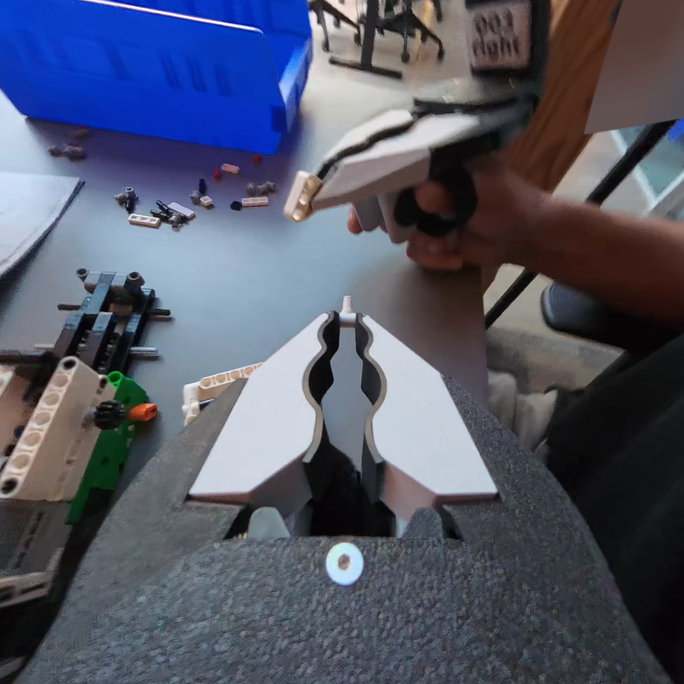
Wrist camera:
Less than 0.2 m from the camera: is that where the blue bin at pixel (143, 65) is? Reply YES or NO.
NO
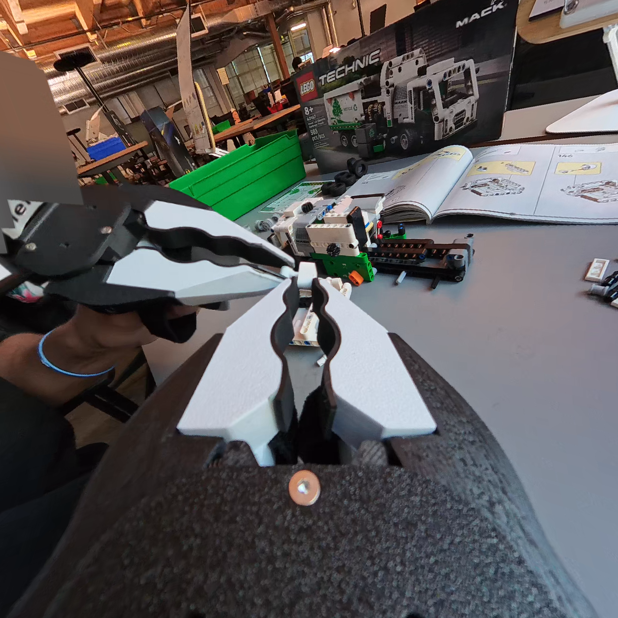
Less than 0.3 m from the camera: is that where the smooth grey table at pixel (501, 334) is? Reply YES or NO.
YES
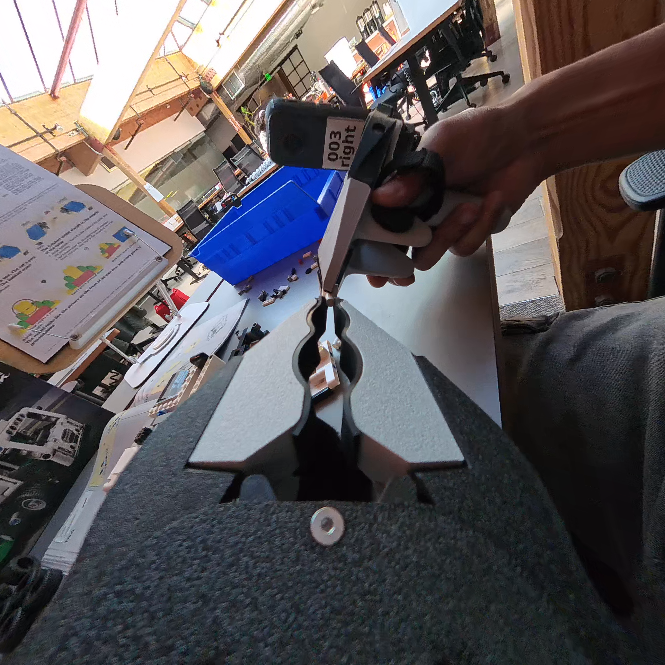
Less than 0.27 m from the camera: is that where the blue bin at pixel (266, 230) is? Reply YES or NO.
NO
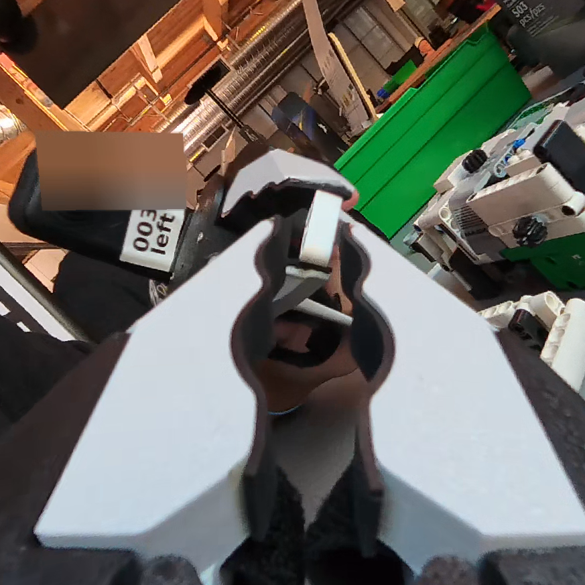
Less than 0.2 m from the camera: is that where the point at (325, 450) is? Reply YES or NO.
NO
